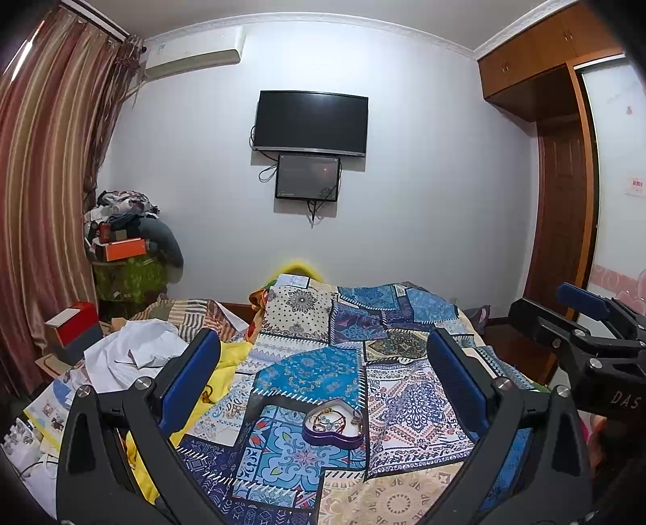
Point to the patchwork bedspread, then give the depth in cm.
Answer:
(408,408), 36.1 cm

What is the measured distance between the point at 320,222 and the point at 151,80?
197.4cm

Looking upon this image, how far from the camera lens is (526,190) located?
5.498 ft

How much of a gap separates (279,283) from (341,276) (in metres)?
0.882

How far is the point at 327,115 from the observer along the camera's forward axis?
1438 mm

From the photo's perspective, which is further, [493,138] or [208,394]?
[493,138]

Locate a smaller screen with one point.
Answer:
[308, 178]

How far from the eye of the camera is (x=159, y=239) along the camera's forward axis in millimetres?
1389

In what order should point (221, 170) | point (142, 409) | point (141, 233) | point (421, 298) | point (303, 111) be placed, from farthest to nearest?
point (221, 170) > point (303, 111) > point (141, 233) > point (421, 298) > point (142, 409)

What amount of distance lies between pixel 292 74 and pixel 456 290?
2110mm

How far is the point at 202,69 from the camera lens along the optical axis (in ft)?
4.380

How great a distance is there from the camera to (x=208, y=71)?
4.421 ft

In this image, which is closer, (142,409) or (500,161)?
(142,409)

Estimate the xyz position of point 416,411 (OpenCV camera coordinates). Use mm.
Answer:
(160, 262, 349)

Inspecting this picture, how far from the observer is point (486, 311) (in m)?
1.591

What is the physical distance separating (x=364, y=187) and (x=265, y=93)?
3.148 feet

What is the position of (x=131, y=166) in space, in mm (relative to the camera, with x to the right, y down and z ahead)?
(-1567, -762, 1452)

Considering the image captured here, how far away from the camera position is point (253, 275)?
172.2 cm

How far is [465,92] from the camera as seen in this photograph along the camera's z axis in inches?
57.98
